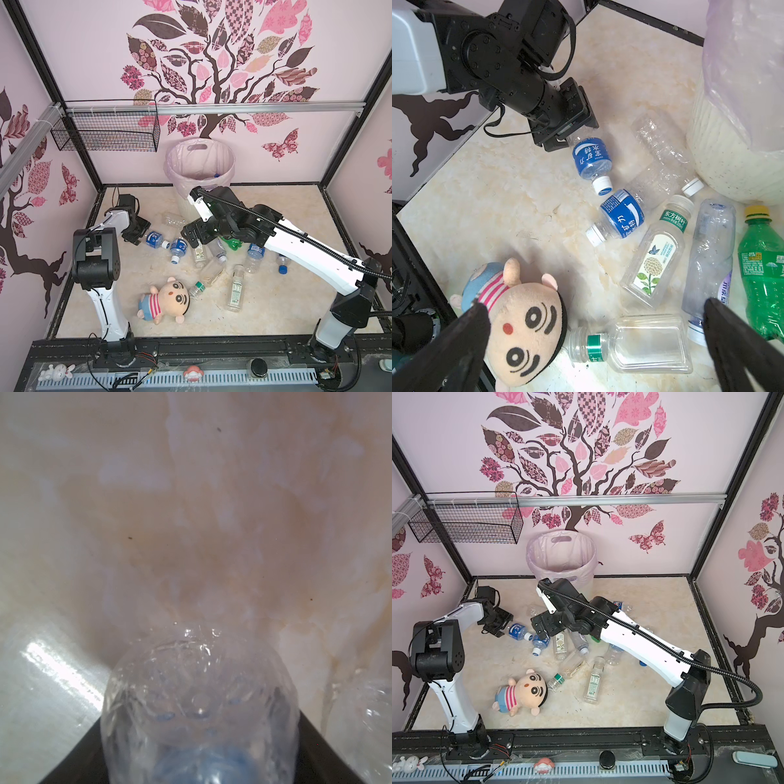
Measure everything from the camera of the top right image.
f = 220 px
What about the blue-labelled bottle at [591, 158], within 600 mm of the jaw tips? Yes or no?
yes
